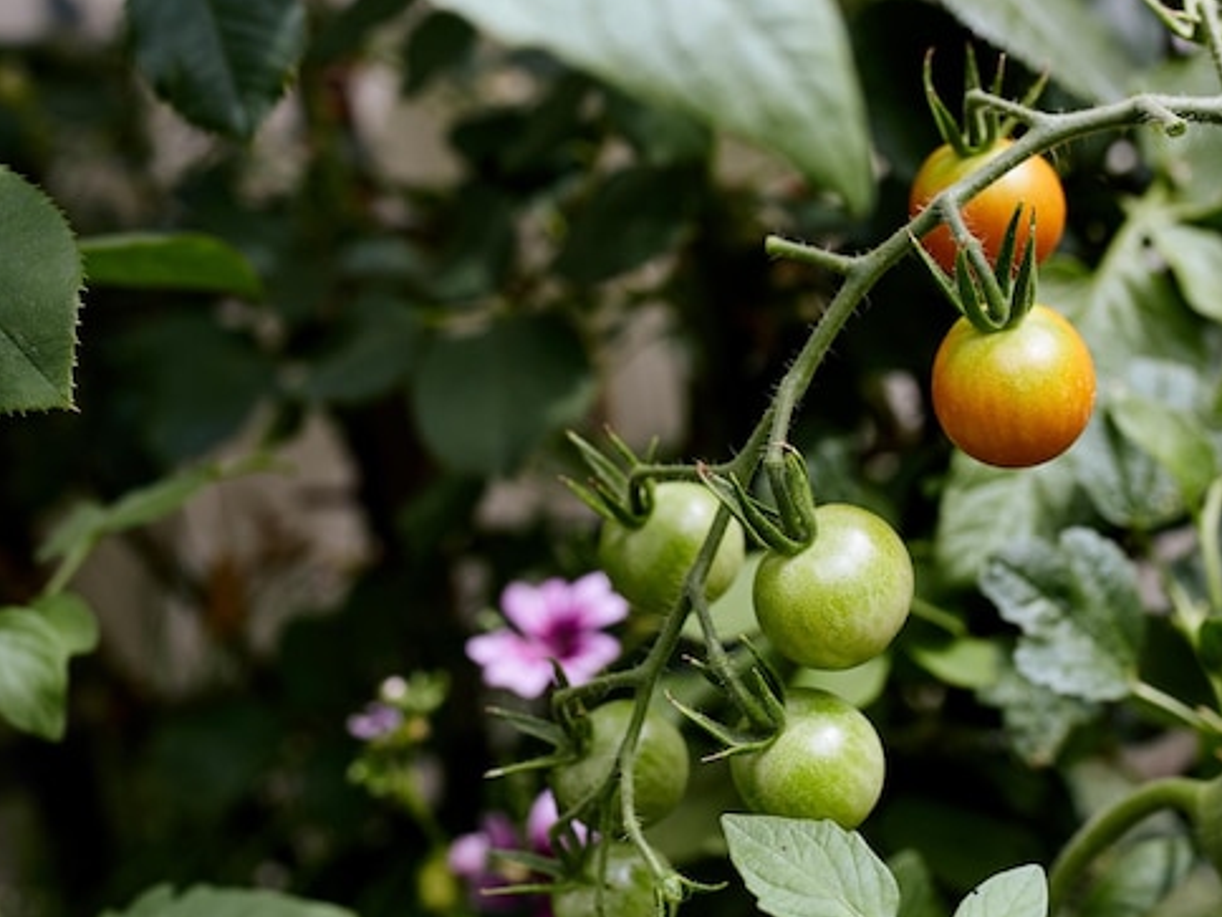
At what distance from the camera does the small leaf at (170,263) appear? 0.497 m
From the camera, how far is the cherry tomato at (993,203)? 0.365 m
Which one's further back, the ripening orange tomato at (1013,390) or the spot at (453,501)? The spot at (453,501)
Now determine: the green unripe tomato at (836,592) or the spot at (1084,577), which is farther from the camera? The spot at (1084,577)
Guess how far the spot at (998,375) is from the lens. 0.337 m
